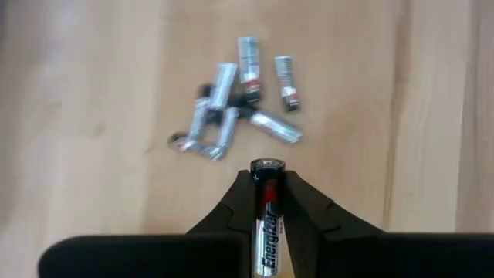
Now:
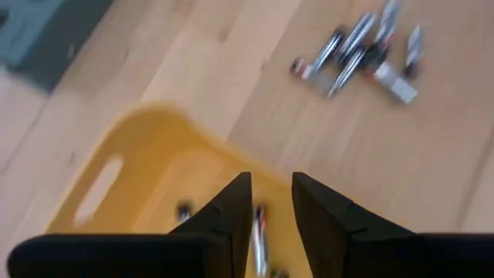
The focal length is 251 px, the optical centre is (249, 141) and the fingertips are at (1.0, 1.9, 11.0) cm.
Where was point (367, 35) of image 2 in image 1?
[233, 86]
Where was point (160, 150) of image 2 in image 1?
out of view
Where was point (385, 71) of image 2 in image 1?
[263, 117]
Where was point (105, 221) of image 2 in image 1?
out of view
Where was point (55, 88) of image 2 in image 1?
out of view
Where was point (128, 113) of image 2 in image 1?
out of view
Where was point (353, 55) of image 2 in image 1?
[228, 109]
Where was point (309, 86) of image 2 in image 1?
[198, 151]
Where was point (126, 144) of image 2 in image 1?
out of view
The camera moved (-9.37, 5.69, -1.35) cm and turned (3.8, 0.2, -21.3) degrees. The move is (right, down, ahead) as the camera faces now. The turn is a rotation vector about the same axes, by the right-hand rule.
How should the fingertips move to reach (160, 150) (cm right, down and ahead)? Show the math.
Match in image 1: out of view, so can't triangulate
Estimated depth: about 19.5 cm
Right of the camera = (x - centre x) * depth / focal length = (160 - 249) * 19.5 / 251 = -6.9 cm
Down from the camera = (y - centre y) * depth / focal length = (150 - 141) * 19.5 / 251 = 0.7 cm
From the fingertips = (right, down, depth) - fingertips = (-6.9, 0.7, 19.5) - (1.0, 1.9, 11.0) = (-7.9, -1.2, 8.5) cm
Between the fingers? no
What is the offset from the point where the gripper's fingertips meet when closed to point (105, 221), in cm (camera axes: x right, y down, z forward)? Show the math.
Match in image 1: out of view, so can't triangulate
Estimated depth: about 18.3 cm
Right of the camera = (x - centre x) * depth / focal length = (105 - 249) * 18.3 / 251 = -10.5 cm
Down from the camera = (y - centre y) * depth / focal length = (221 - 141) * 18.3 / 251 = 5.8 cm
From the fingertips = (right, down, depth) - fingertips = (-10.5, 5.8, 18.3) - (1.0, 1.9, 11.0) = (-11.5, 3.9, 7.3) cm
Between the fingers? no
